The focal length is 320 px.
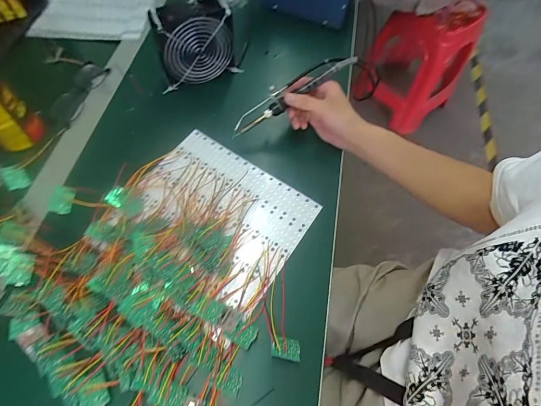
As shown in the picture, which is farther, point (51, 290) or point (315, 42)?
point (315, 42)

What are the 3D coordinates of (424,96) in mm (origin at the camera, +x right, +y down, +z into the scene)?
(727, -500, 1499)

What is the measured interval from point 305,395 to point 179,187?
0.350m

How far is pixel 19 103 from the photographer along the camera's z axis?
457mm

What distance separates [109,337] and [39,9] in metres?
0.657

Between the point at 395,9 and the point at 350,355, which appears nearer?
the point at 350,355

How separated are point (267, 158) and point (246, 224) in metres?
0.152

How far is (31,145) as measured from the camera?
1.608 feet

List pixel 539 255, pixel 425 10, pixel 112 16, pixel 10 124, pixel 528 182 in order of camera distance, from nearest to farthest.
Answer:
pixel 539 255 < pixel 528 182 < pixel 10 124 < pixel 112 16 < pixel 425 10

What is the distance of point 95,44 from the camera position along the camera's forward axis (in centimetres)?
63.3

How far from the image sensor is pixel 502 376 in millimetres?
289

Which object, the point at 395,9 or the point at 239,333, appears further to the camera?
the point at 395,9

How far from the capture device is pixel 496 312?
329 millimetres

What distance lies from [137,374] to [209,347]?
7.8 cm

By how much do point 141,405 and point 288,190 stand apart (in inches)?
12.44

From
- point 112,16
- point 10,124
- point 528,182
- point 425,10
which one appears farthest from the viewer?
point 425,10

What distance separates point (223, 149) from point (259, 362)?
30.7cm

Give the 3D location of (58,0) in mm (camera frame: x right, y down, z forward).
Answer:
(-460, -441, 692)

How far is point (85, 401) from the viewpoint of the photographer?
1.085 feet

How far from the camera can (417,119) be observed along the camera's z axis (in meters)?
1.570

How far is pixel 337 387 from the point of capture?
48.4 centimetres

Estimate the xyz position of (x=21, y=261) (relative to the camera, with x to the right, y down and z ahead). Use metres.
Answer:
(-0.306, 0.072, 0.392)

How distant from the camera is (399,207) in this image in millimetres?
1359
